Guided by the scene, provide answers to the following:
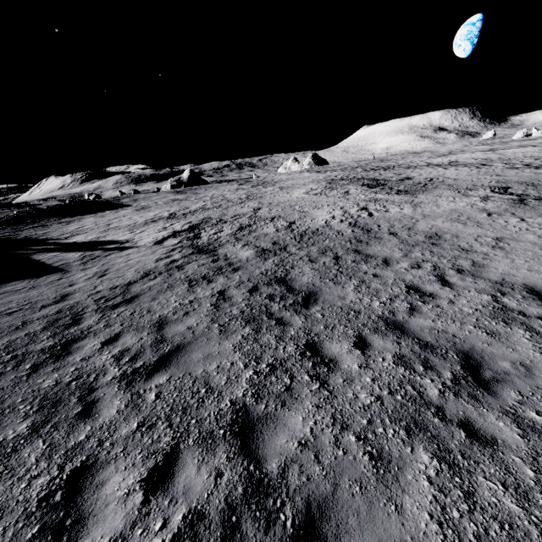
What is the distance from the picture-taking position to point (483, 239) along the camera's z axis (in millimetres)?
11023

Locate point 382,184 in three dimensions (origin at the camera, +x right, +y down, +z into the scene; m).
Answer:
(12.73, -9.92, 30.98)

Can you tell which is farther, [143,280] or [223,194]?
[223,194]

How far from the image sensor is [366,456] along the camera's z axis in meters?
3.42

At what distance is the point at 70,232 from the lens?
85.0 ft

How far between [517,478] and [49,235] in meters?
32.8

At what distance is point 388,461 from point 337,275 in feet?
21.3

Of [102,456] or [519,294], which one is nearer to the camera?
[102,456]

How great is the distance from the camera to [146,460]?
11.8 feet

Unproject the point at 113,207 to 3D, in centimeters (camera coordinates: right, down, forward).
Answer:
(-2677, -1069, 4594)

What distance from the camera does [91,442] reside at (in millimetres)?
3910

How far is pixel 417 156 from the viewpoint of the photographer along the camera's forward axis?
74.0m

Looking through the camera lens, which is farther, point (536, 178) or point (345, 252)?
point (536, 178)

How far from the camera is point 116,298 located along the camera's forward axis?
29.8 ft

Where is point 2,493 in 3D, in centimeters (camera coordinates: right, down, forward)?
(-324, 269, 328)

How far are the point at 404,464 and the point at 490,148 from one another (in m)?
76.9

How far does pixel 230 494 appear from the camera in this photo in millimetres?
3121

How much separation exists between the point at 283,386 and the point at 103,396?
3.16 meters

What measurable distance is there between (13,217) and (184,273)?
4485 centimetres

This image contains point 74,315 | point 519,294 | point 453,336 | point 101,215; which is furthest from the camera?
point 101,215

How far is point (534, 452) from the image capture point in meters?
3.33

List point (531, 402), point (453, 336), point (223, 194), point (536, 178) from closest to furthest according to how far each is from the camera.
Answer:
point (531, 402), point (453, 336), point (536, 178), point (223, 194)

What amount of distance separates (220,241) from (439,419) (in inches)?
541
